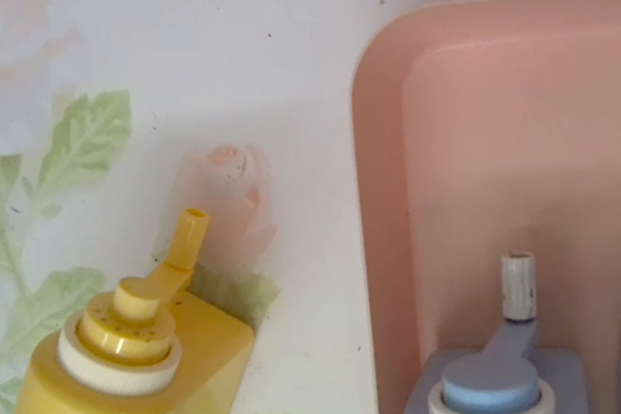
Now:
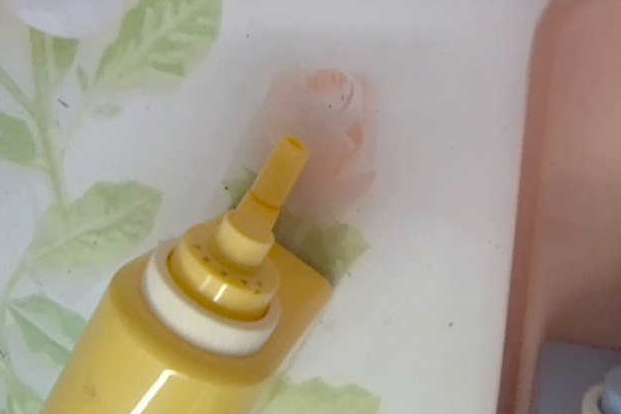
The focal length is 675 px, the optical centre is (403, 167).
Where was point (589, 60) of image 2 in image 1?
[431, 101]
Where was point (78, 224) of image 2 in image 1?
[41, 311]
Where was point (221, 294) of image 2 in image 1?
[120, 346]
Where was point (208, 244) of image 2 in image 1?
[106, 307]
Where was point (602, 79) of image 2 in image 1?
[444, 116]
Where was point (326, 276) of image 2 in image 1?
[248, 322]
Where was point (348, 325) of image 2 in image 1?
[274, 363]
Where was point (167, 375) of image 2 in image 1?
out of view
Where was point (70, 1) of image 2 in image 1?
[10, 124]
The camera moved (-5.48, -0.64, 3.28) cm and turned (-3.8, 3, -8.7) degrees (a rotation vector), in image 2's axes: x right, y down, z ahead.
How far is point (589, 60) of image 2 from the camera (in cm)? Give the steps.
Same point in image 1: (431, 101)
Lens distortion: small, but non-square pixels can throw off triangulation
Estimated depth ≈ 20.5 cm
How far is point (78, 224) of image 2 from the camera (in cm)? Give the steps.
Same point in image 1: (41, 311)
Lens distortion: small, but non-square pixels can throw off triangulation
Estimated depth ≈ 24.6 cm
